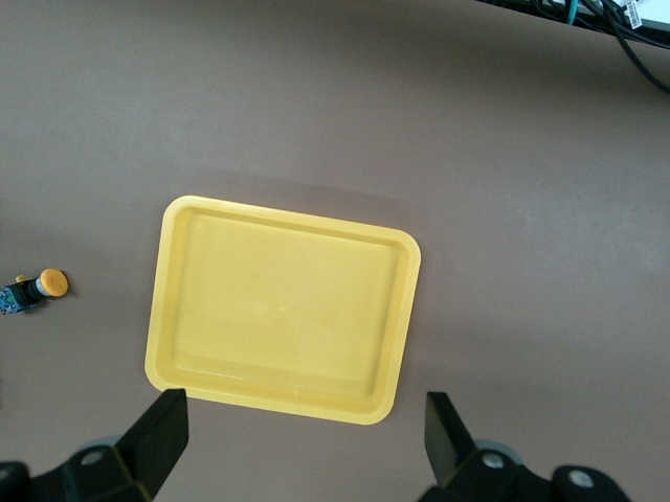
camera-to-point at (143, 430) distance (millimetres): 120
the point at (422, 169) camera depth (millimetres): 535
the point at (50, 439) camera distance (millimetres): 570
the point at (422, 169) ↔ the point at (578, 260) distance (millimetres): 247
camera depth of the point at (637, 166) (millimetres): 536
the point at (348, 42) distance from viewpoint (millimetres): 521
the point at (50, 439)–the point at (348, 42) distance (millimetres): 685
the point at (578, 260) distance from viewpoint (millimetres): 547
